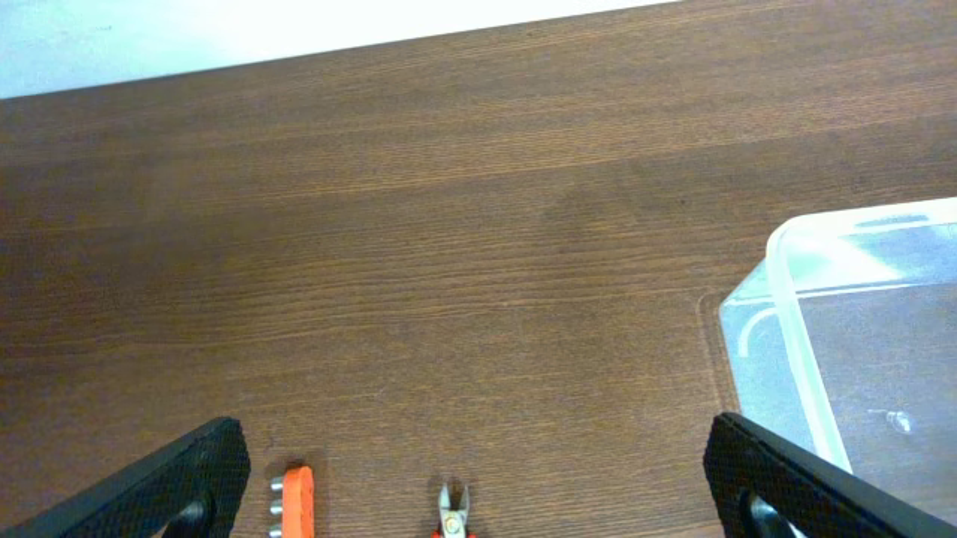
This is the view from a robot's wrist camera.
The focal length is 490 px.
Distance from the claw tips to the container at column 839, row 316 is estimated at 0.300 m.
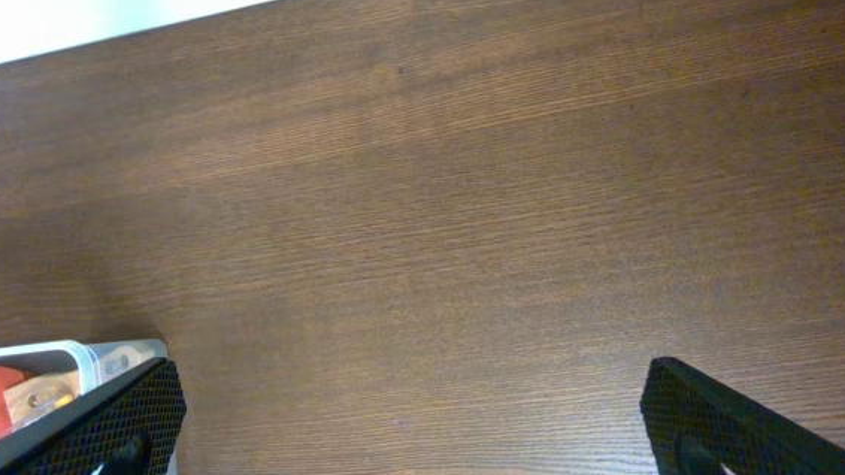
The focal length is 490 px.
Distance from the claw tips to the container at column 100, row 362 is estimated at 0.319 m.
